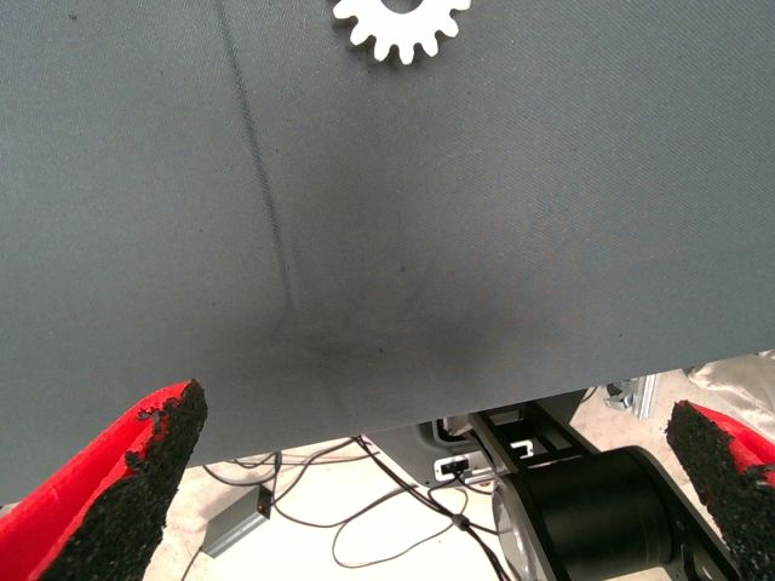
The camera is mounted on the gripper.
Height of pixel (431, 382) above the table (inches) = 0.0
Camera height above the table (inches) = 6.8
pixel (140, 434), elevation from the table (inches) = 4.2
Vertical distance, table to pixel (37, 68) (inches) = 0.0
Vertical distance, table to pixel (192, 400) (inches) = 3.7
